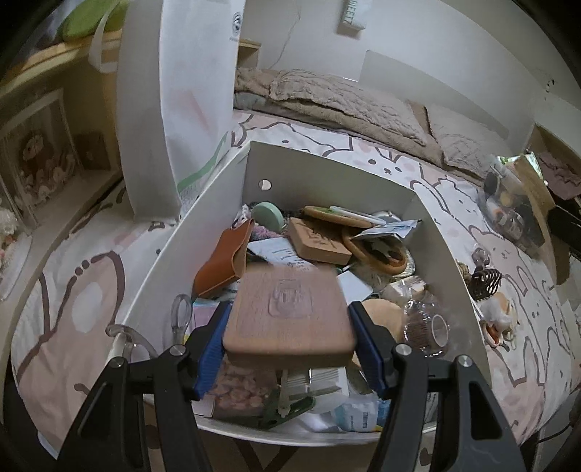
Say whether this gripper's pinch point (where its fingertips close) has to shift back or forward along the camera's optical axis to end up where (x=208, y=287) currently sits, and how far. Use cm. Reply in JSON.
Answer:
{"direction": "forward", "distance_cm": 6.2}

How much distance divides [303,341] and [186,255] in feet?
0.39

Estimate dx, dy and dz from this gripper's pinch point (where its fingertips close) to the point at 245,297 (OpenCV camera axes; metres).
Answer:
(-0.023, -0.009, -0.013)

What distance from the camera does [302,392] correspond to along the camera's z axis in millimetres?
135

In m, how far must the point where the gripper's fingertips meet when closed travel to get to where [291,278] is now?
0.02

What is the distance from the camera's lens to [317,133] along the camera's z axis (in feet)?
2.12

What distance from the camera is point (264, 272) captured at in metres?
0.14

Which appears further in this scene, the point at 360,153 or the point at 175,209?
the point at 360,153

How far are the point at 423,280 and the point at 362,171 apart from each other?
0.567 feet

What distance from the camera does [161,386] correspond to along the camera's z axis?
0.173ft

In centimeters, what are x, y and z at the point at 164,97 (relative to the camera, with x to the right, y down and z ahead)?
(-13.7, -16.8, 17.7)

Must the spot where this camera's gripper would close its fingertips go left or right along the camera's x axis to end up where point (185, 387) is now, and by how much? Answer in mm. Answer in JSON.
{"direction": "left", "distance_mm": 34}

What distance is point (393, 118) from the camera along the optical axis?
0.73m

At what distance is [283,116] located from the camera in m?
0.73

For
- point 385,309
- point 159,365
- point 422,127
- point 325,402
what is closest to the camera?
point 159,365

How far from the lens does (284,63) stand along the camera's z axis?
2.976ft

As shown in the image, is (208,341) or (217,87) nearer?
(208,341)

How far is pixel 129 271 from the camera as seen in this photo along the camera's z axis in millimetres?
223

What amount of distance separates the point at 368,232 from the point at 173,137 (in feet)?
0.86

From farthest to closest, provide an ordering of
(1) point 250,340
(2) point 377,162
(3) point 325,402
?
(2) point 377,162, (3) point 325,402, (1) point 250,340

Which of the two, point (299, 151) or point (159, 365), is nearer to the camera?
point (159, 365)

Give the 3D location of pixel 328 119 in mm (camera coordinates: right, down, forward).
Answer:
(148, -484, 721)

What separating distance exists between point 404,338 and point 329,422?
10.4 cm

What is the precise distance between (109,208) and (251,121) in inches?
20.36

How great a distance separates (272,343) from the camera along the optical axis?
3.69 inches

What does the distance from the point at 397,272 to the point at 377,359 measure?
0.651 feet

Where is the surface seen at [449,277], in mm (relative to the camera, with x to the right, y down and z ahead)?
(177, 30, 198)
